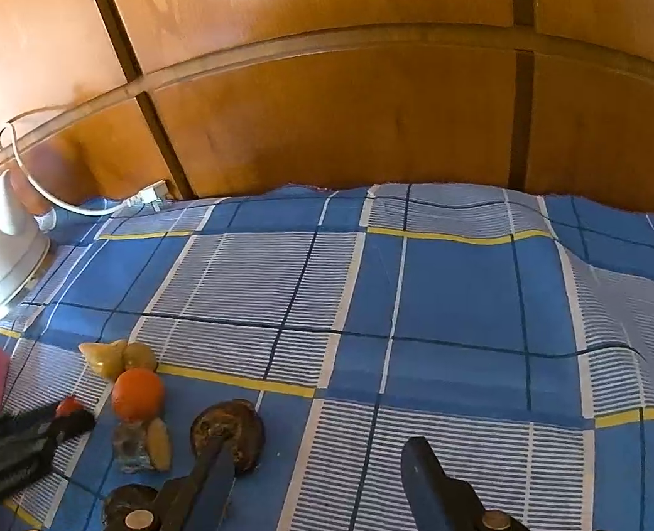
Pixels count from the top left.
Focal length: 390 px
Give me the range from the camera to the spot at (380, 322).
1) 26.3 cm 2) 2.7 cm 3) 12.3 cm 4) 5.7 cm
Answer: 1)
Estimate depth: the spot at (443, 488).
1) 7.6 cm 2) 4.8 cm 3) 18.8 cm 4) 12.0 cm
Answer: 1)
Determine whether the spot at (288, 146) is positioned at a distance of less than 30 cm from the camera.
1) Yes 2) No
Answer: 2)
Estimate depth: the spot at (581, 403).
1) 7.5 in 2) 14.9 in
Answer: 1)
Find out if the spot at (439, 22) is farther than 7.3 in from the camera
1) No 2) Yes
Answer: 2)
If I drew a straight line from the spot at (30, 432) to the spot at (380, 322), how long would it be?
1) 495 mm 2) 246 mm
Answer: 2)
